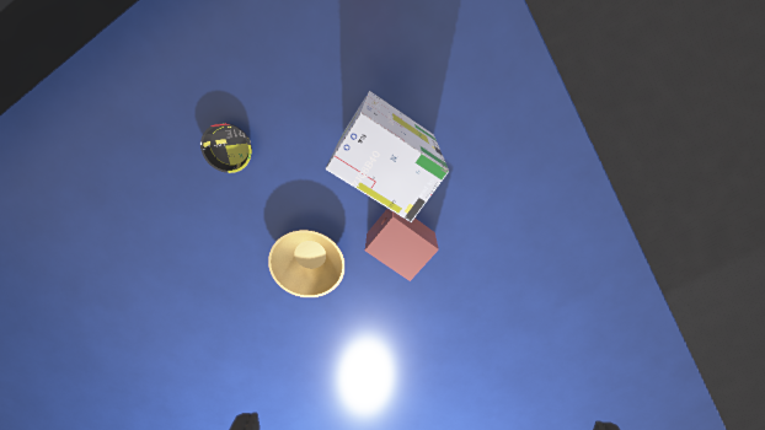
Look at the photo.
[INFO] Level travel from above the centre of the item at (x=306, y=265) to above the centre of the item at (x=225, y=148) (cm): 18.3
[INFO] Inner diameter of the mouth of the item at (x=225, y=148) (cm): 5.7
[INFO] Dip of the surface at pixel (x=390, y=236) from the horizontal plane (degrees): 0
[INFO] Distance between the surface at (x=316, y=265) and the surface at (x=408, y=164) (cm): 28.4
